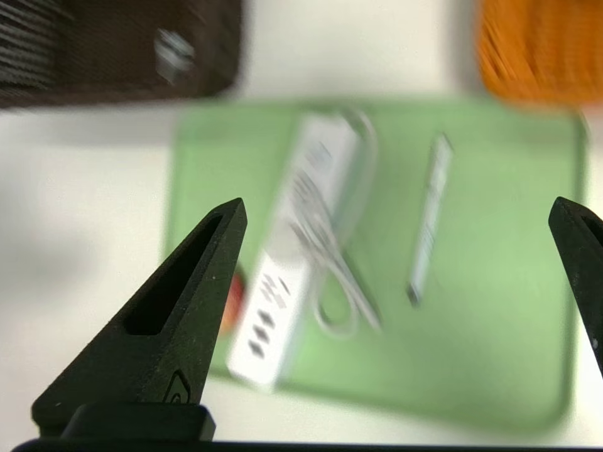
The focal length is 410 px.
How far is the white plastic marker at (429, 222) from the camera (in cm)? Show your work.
True size ≈ 14.6 cm
Edge pixels: (414, 305), (445, 136)
Size in the image = √((445 − 414)² + (305 − 136)²) = 172 px
Depth = focal length × true size / size in the image = 410 × 14.6 / 172 = 34.8 cm
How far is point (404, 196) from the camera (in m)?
0.356
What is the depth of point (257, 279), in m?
0.356
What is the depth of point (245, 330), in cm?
35.6
